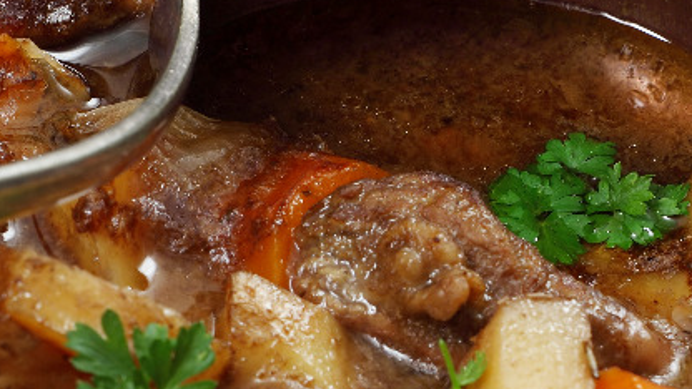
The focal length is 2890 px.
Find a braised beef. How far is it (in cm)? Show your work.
Location: (441, 270)
Endpoints: (298, 233), (669, 341)
Size in the image = √((669 - 298)² + (341 - 233)²) = 386 px
Real size ≈ 6.0 cm
Depth = focal length × real size / size in the image = 2890 × 6.0 / 386 = 44.9 cm
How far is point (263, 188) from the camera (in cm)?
46.5
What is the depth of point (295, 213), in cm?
46.1
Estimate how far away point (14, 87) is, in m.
0.469
